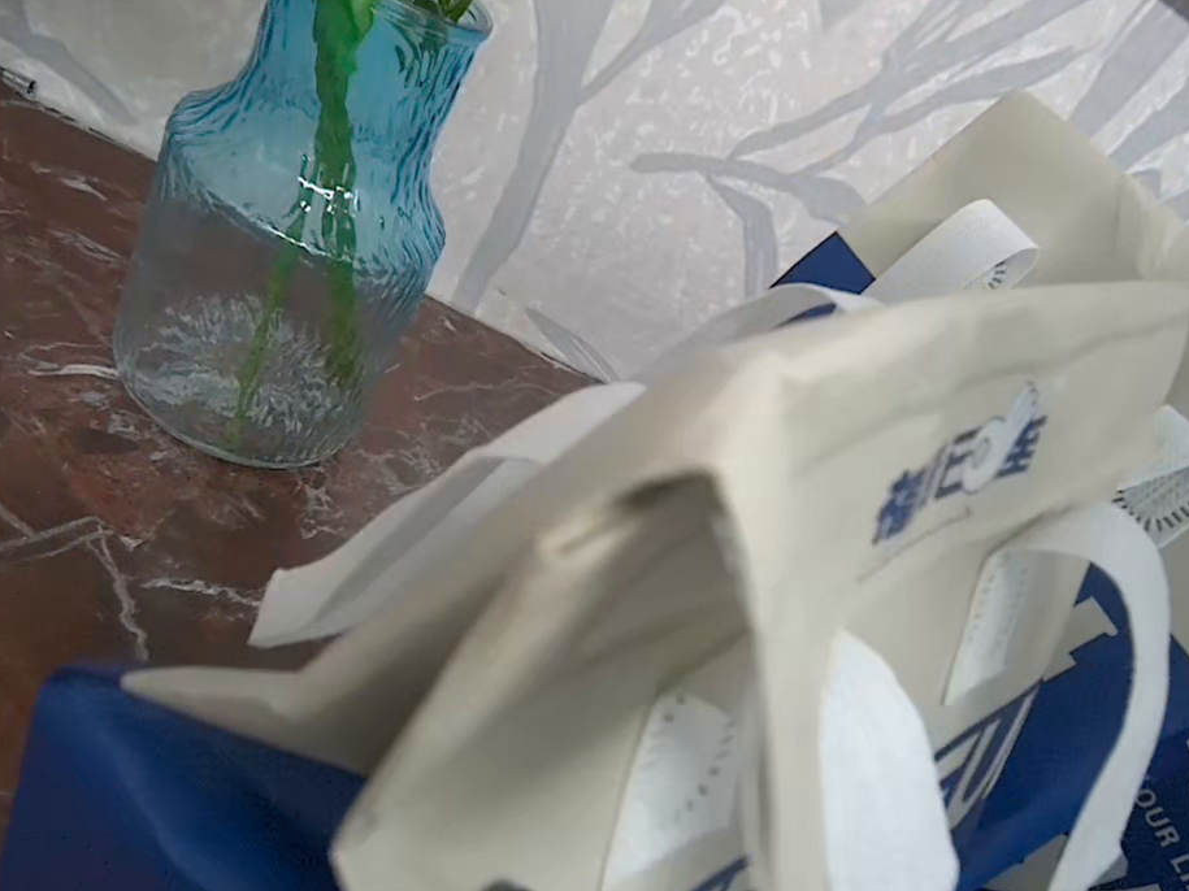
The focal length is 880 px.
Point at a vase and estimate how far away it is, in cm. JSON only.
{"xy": [293, 226], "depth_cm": 33.6}
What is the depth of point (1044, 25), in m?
0.523
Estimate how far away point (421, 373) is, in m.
0.515
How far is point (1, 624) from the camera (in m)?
0.289
